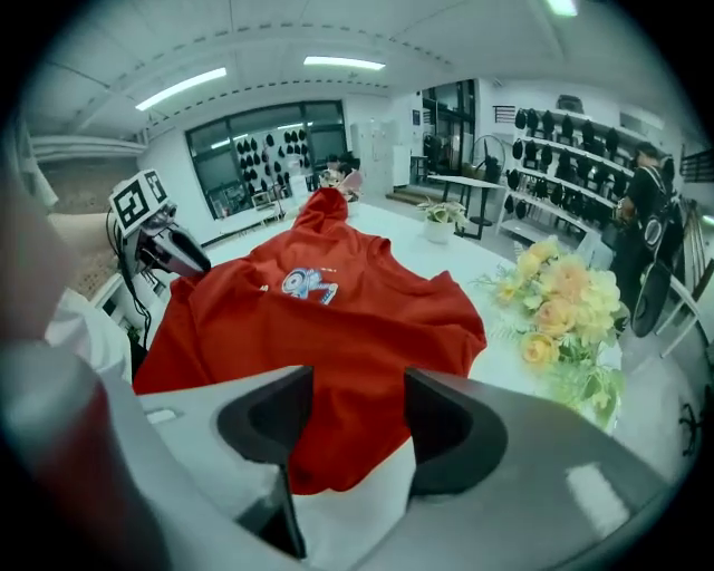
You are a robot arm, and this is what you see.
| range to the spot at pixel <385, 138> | 10.5 feet |
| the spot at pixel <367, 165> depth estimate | 11.2 feet |
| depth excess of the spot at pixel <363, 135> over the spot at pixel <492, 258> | 8.9 feet |
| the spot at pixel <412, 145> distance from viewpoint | 12.2 feet |
